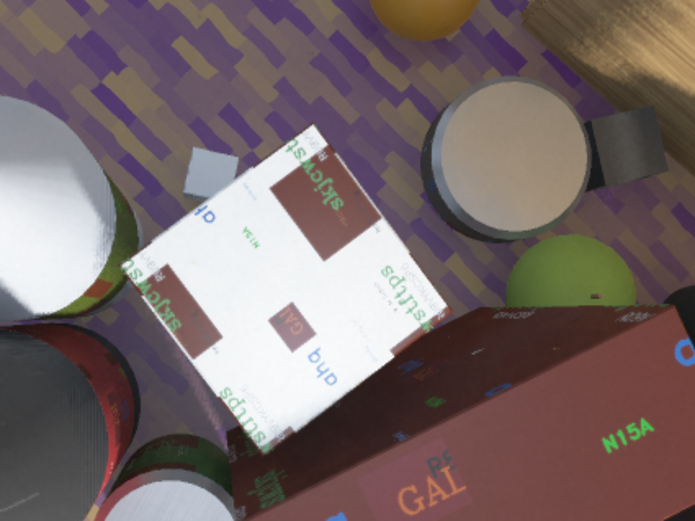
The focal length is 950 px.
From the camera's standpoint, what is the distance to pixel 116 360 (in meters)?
0.459

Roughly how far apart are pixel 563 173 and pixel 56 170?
28.9 cm

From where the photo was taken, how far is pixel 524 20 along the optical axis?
0.537m

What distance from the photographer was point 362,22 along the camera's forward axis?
525mm

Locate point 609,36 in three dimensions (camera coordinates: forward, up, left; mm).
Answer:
(484, 111, -129)

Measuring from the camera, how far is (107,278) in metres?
0.380

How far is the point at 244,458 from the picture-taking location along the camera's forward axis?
0.392 m

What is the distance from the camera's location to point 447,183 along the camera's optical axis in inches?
19.31

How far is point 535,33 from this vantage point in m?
0.533

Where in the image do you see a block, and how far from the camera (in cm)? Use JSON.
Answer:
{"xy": [625, 147], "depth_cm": 50.5}

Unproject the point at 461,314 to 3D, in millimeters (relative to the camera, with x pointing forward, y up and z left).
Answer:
(524, -30, -63)

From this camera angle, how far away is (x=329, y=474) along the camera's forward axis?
0.956 ft
